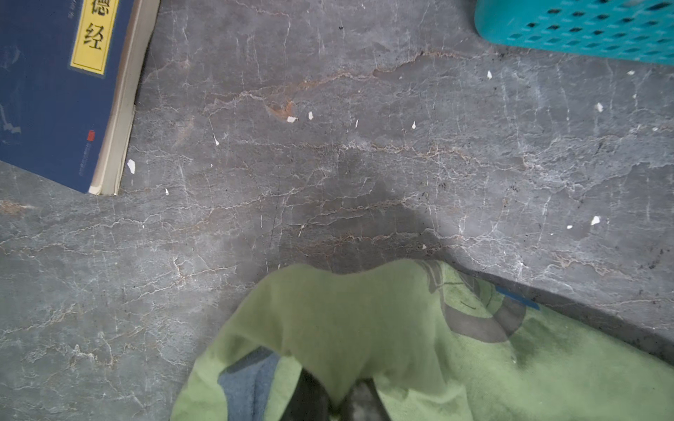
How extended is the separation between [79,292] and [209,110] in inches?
6.90

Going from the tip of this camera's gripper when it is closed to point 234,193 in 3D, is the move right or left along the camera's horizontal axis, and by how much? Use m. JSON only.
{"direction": "left", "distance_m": 0.076}

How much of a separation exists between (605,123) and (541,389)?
16.5cm

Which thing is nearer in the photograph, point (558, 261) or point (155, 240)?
point (558, 261)

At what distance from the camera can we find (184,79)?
0.177 m

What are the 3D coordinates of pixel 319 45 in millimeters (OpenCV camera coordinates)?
(-12, -105, 166)

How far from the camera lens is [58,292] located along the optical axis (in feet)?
0.633

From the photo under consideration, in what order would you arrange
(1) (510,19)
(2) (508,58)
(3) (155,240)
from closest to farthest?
(1) (510,19)
(2) (508,58)
(3) (155,240)

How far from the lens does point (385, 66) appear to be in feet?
0.534

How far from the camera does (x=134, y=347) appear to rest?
0.616 feet

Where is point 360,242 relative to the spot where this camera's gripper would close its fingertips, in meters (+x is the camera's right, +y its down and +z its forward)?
(0.017, -0.025, 0.073)

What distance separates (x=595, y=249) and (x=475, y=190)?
83 millimetres

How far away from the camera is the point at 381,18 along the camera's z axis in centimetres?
16.2

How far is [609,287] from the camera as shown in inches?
6.04

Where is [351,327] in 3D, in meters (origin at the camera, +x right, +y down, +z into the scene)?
(0.005, 0.042, 0.085)

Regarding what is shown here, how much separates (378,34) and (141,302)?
0.260 meters

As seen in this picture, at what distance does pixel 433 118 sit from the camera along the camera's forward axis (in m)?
0.161

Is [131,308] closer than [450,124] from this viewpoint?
No

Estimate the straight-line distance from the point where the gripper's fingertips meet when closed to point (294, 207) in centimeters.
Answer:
9.5

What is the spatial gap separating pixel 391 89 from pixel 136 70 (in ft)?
0.615

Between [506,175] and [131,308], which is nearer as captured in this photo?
[506,175]

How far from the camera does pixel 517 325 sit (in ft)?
0.509

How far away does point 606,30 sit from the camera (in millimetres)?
120

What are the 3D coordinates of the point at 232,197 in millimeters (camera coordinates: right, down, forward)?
(-78, -5, 176)

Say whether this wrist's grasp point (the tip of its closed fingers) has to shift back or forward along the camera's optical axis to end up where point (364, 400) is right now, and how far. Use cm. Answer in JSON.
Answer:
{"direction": "back", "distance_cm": 3.2}

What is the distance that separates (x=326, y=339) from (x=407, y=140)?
129 millimetres

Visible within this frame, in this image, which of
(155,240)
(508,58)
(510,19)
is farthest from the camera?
(155,240)
